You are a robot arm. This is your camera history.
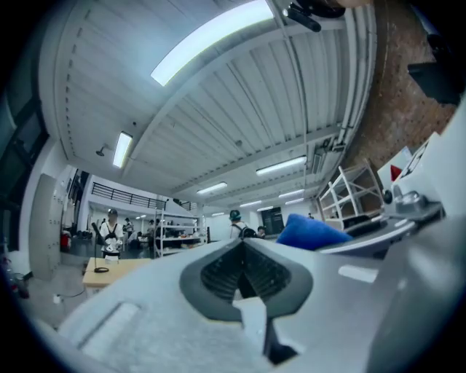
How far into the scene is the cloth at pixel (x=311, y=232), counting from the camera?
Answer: 0.3ft from the camera.
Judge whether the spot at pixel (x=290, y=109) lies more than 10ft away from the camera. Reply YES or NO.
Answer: NO
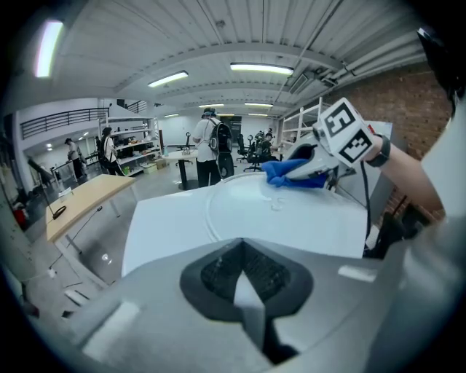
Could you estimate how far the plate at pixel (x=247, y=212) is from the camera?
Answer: Somewhere near 0.5ft.
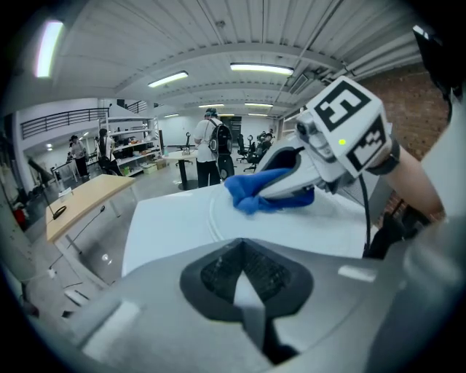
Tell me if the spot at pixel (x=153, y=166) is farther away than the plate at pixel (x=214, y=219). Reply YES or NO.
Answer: YES
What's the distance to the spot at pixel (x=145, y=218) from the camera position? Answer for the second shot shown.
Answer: About 0.5ft from the camera.
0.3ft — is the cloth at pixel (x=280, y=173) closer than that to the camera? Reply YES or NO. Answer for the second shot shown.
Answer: NO
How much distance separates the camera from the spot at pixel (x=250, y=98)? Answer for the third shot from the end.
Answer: It's roughly 4.1ft from the lens.
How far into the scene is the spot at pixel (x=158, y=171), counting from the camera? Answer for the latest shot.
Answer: Roughly 10.8ft.
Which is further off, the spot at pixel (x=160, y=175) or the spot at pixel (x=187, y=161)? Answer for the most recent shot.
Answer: The spot at pixel (x=187, y=161) is further away.
